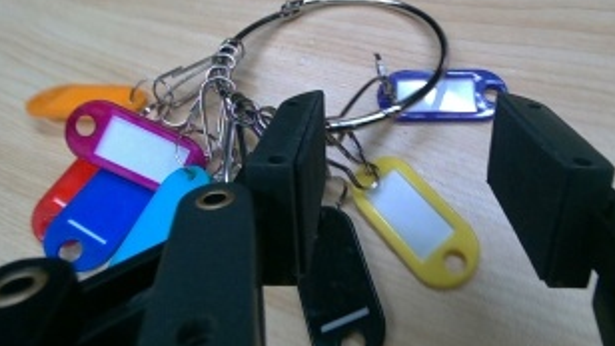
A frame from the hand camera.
Side to side, the width of the yellow tag is about 2.2 centimetres.
End to end, the yellow tag spans about 4.0 centimetres.
The yellow tag has a depth from the camera of 13.5 centimetres.
